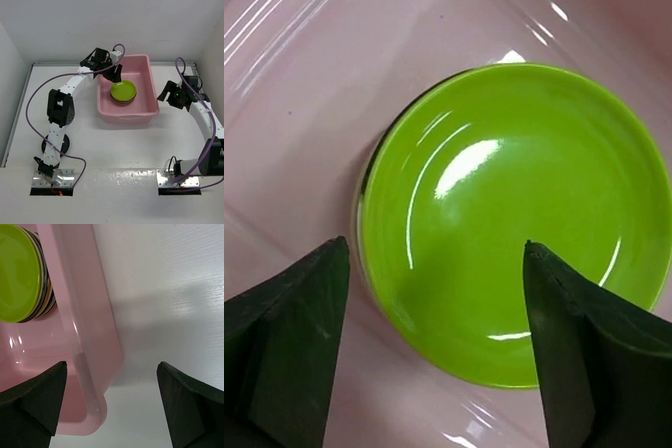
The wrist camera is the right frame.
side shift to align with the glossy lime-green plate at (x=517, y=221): 1.4 inches right
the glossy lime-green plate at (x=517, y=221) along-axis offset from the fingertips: 2.1 inches
